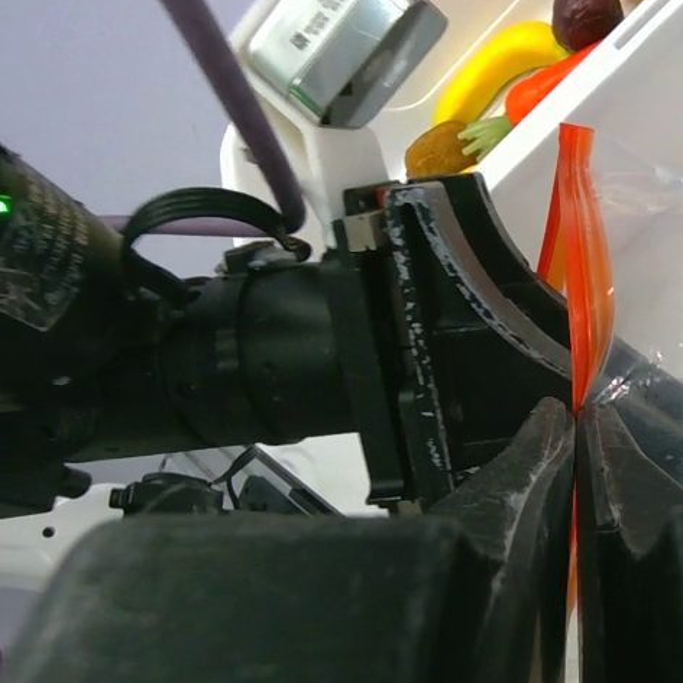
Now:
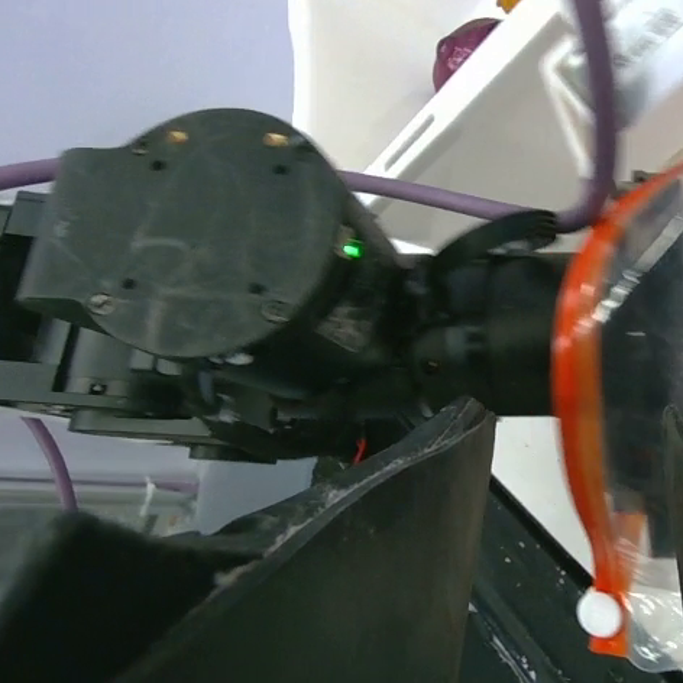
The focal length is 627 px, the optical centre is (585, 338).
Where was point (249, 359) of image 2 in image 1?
moved
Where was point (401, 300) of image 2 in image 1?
moved
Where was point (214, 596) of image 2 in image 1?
on the gripper
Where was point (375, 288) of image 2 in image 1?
moved
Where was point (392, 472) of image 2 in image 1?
on the gripper
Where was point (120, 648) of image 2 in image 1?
on the gripper
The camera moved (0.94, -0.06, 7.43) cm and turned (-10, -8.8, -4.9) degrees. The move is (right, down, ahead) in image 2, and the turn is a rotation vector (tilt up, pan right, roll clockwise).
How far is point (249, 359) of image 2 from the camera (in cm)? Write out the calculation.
Match in image 1: it moved, so can't triangulate
Estimated depth ≈ 13.0 cm
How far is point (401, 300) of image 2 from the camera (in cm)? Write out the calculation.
Match in image 1: it moved, so can't triangulate
Estimated depth ≈ 17.4 cm
